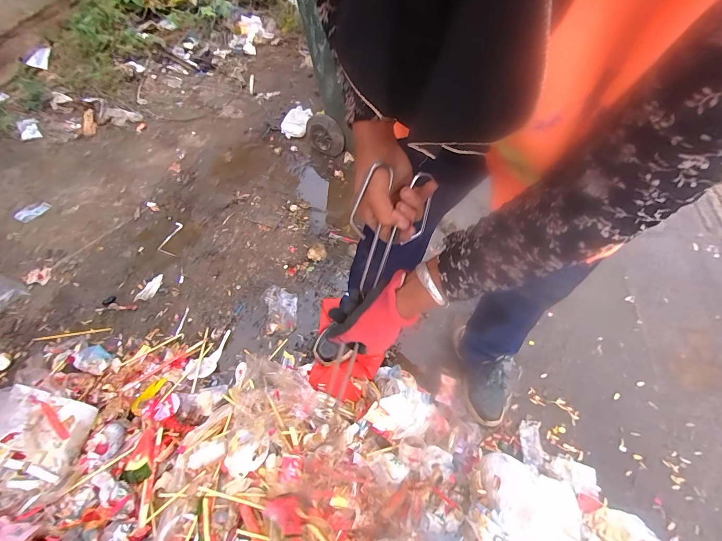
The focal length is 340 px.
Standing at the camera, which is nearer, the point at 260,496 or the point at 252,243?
the point at 260,496

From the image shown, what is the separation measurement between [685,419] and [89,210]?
2.149m

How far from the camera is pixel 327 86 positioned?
1.381 m

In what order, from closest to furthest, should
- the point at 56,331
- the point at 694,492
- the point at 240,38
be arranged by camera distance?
the point at 694,492, the point at 56,331, the point at 240,38

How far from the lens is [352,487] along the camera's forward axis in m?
0.703

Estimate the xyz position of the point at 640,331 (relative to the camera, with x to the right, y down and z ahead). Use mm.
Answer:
(886, 193, 1083)

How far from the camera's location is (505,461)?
0.727m

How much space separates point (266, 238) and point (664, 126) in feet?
4.050

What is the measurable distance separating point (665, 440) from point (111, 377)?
1522mm

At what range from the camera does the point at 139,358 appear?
1.004 metres

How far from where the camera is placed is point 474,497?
2.131ft

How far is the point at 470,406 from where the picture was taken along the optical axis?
0.902 metres

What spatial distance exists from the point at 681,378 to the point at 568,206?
45.31 inches

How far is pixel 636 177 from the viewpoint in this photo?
221 millimetres

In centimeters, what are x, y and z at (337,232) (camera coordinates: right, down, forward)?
(-9.0, -14.9, 132.2)

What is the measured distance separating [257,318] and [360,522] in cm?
63.7

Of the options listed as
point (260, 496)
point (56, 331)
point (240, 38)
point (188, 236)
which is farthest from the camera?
point (240, 38)

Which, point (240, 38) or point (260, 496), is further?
point (240, 38)

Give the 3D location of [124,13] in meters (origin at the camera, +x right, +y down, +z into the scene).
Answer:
(-1.426, -1.546, 2.053)

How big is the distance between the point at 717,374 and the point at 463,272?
1.225m

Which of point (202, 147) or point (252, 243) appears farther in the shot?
point (202, 147)

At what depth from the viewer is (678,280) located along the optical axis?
117.7 cm

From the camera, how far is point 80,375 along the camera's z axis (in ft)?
3.033
